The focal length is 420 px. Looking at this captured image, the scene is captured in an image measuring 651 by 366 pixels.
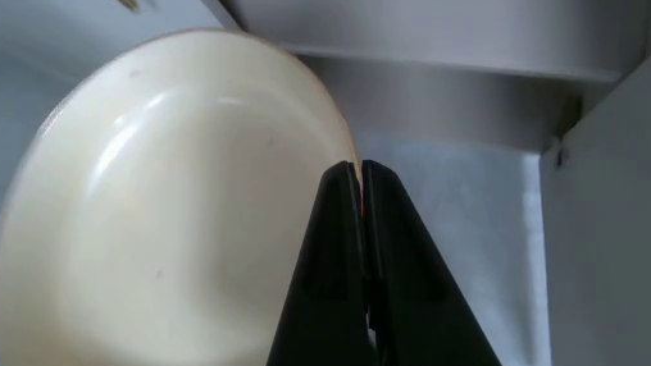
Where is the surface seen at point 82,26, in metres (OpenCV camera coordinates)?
(-0.285, -0.184, 0.490)

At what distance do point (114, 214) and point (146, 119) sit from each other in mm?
44

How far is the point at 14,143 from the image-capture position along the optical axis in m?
0.69

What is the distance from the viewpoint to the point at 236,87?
0.17m

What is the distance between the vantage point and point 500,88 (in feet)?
2.23

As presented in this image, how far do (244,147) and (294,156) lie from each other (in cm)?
2.4

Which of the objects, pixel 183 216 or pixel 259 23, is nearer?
pixel 183 216

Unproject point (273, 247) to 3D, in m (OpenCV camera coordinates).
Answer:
(-0.020, 0.025, 0.164)

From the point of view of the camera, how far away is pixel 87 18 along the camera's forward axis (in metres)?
0.47

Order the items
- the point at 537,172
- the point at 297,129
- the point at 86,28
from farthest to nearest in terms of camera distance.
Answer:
the point at 537,172
the point at 86,28
the point at 297,129

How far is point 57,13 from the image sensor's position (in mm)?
471

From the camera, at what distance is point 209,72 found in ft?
0.56

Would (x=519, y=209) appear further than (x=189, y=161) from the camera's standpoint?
Yes

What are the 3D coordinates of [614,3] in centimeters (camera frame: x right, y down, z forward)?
(27.7, -17.3, 39.6)

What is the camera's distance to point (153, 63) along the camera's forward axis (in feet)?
0.57

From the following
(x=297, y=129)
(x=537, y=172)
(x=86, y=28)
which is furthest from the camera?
(x=537, y=172)

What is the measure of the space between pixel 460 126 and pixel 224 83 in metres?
0.59

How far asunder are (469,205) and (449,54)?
1.285 ft

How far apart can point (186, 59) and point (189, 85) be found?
0.036 feet

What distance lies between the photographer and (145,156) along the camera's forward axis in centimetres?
18.5

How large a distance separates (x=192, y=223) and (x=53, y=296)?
61 mm

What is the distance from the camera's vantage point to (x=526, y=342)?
2.300 ft

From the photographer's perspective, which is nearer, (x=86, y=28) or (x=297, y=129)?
(x=297, y=129)
